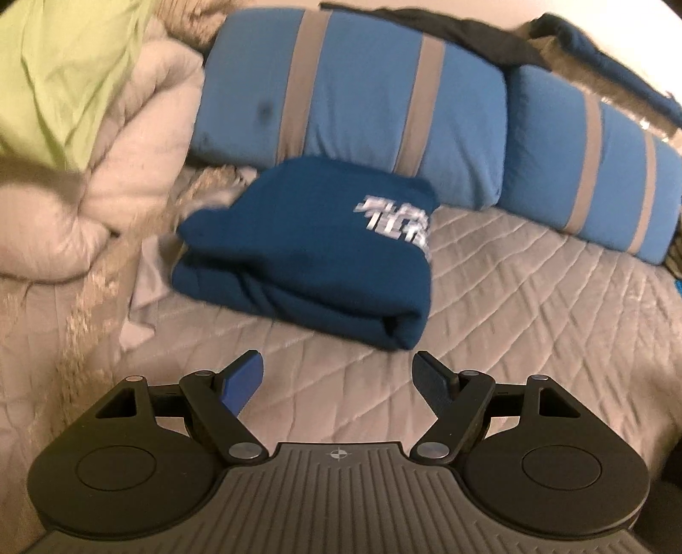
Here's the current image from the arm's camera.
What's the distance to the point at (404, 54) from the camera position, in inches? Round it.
Estimated at 17 in.

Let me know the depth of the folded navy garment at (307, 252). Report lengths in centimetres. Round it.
I'd say 26 cm.

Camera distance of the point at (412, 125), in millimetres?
The depth is 473 mm.

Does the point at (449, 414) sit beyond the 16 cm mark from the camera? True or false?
false

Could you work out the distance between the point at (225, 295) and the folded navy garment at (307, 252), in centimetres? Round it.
Somewhere around 9 cm.

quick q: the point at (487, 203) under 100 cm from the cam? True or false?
true

